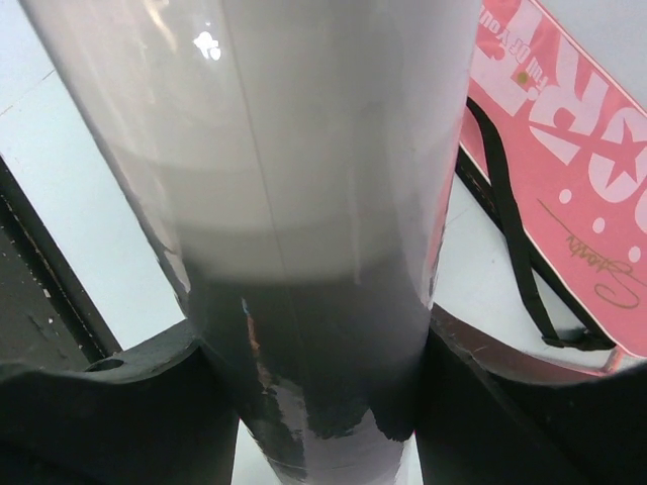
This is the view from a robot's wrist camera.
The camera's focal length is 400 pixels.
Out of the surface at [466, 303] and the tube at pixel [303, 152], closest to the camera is the tube at pixel [303, 152].
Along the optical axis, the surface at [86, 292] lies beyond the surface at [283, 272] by two hundred thirty-eight millimetres.
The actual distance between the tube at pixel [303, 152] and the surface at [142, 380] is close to forty-two millimetres.
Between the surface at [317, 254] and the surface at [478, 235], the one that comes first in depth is the surface at [317, 254].
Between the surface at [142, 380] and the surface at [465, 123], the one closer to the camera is the surface at [142, 380].
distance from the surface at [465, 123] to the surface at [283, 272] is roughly three hundred fifty-eight millimetres
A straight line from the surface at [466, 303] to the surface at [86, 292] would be three hundred forty-nine millimetres long.
